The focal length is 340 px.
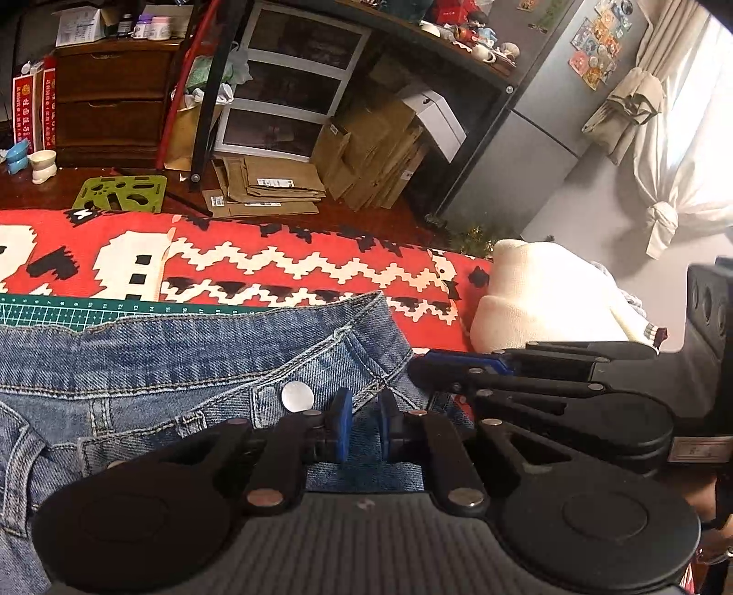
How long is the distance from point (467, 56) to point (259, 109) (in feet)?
2.62

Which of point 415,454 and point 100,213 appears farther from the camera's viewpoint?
point 100,213

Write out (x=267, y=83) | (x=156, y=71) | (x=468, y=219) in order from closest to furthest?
(x=156, y=71)
(x=267, y=83)
(x=468, y=219)

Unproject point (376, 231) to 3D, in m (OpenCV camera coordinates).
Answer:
(0.036, -0.321, 1.236)

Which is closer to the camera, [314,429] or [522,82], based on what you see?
[314,429]

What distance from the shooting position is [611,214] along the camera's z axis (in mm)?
1146

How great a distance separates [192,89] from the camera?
0.79 m

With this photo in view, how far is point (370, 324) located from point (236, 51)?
1240mm

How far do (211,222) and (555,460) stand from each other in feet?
0.83

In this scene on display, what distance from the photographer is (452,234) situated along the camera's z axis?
1362 millimetres

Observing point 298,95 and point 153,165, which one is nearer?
point 153,165

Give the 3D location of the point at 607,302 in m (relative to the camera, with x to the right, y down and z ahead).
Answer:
(0.224, -0.015, 0.261)

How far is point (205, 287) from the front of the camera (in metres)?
0.20

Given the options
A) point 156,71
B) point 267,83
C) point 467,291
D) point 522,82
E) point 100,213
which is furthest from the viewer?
point 267,83

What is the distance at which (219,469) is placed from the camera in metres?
0.07

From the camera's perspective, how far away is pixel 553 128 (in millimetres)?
1047

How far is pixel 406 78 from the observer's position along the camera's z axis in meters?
1.06

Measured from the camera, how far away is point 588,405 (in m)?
0.11

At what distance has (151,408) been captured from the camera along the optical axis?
0.13 meters

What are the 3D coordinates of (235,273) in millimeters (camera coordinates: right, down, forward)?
(-87, -30, 212)

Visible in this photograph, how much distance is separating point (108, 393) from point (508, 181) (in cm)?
145.7

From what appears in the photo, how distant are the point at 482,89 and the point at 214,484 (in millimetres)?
1341

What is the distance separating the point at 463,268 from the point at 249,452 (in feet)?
0.93
